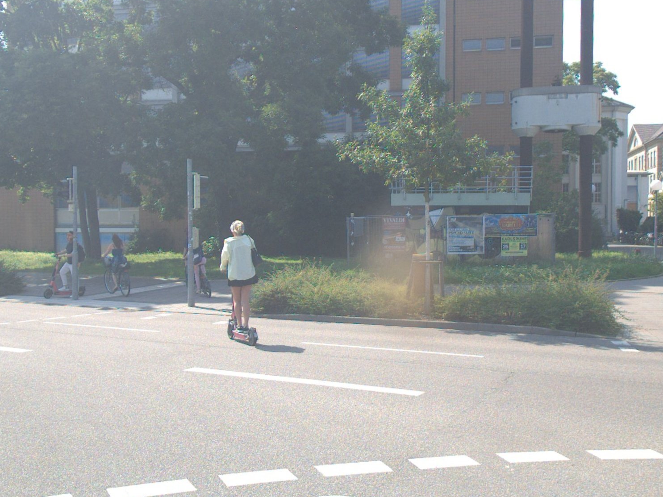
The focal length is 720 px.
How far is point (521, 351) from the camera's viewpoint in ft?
36.0

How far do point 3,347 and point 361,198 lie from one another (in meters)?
23.5

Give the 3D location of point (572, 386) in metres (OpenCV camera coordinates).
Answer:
(2.75, 1.50, 8.28)

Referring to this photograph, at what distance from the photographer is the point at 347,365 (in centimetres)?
959

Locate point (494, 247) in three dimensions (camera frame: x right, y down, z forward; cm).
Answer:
(555, -3, 2456)

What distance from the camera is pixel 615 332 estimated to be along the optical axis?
43.1 ft

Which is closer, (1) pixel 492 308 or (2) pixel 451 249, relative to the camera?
(1) pixel 492 308

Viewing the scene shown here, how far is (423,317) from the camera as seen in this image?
14.6m

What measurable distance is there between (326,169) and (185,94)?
7.99 metres

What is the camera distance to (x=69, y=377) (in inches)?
334

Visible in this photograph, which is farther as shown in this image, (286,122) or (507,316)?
(286,122)

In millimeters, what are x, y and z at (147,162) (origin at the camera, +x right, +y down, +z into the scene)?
(-6752, -3017, 26372)

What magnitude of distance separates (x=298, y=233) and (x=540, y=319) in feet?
67.6

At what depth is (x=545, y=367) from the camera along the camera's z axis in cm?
956

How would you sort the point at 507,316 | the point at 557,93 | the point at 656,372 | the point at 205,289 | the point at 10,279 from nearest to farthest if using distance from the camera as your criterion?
1. the point at 656,372
2. the point at 507,316
3. the point at 205,289
4. the point at 10,279
5. the point at 557,93

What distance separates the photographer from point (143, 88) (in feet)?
89.9

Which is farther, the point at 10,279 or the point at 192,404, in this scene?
the point at 10,279

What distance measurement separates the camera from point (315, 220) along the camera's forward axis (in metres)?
33.3

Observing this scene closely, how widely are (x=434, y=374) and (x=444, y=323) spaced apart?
5.28m

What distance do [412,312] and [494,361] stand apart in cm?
512

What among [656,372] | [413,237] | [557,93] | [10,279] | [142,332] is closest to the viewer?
[656,372]

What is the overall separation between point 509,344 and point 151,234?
111ft

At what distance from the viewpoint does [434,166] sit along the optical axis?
1442 cm
